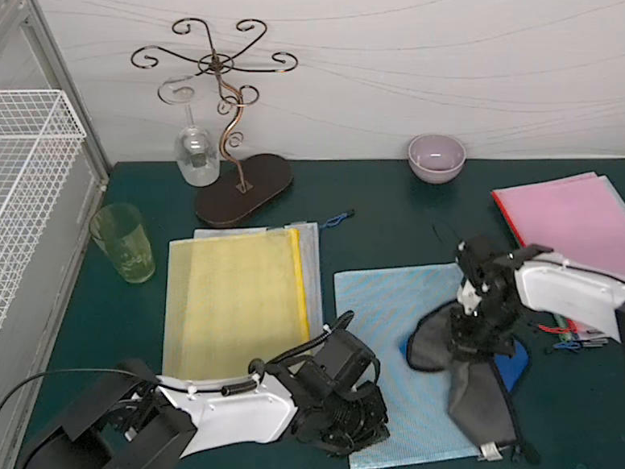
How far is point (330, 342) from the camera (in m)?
0.73
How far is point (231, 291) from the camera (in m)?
1.04
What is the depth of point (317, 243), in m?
1.11
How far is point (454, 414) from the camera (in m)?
0.89
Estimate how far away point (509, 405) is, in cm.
88.9
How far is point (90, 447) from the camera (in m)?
0.49
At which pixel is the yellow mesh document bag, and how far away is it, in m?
(233, 303), 1.023 m
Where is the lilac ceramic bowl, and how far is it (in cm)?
(432, 159), 121.4 cm
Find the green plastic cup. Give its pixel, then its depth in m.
(125, 240), 0.966 m
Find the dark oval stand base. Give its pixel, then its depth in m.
(242, 190), 1.182 m
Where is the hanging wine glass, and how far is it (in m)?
(199, 160), 0.953 m
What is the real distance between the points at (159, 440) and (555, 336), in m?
0.71
